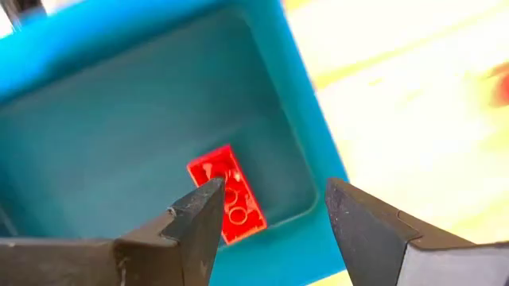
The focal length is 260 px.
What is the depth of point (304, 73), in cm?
13.2
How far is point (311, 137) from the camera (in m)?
0.17
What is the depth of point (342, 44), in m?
0.19
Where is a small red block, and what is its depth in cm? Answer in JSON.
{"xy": [244, 222], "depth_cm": 18.5}
